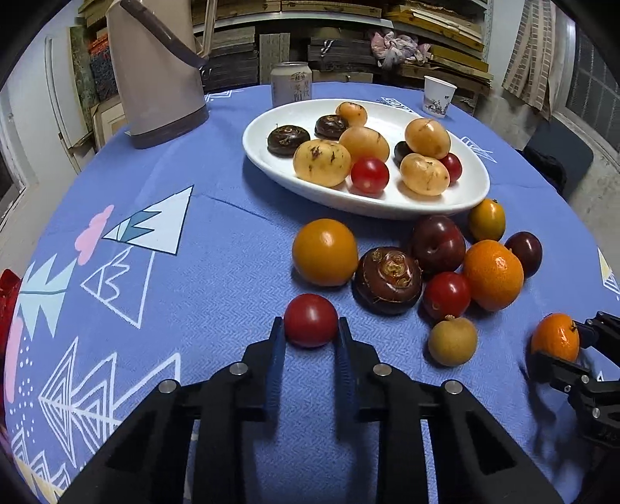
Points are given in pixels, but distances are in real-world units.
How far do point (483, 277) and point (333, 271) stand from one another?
0.089m

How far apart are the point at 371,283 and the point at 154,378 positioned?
139 millimetres

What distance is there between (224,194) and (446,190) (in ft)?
0.698

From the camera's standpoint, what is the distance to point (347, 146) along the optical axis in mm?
180

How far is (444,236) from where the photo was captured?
0.420 feet

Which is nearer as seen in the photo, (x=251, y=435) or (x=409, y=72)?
(x=251, y=435)

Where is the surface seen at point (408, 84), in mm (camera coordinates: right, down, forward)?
(563, -1041, 1005)

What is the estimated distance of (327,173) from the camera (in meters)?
0.163

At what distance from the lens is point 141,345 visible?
118mm

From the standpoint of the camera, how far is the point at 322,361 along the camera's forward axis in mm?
119

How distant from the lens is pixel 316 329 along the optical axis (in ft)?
0.363

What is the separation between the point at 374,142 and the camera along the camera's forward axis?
0.175 metres

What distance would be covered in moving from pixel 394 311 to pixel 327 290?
42 mm

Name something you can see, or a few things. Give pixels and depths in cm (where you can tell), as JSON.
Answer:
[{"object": "white oval plate", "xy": [388, 202]}, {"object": "large mandarin", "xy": [493, 274], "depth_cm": 10.7}, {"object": "longan", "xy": [452, 340], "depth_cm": 10.3}, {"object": "beige thermos jug", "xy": [155, 74]}, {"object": "orange-yellow tomato", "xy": [324, 252], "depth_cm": 12.5}, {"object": "paper cup", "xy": [438, 96], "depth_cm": 34.5}]

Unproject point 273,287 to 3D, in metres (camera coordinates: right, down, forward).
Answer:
(-0.023, 0.014, 0.147)

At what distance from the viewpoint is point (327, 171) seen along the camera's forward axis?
162mm

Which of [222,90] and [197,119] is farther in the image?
[222,90]

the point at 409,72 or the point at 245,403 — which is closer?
the point at 245,403
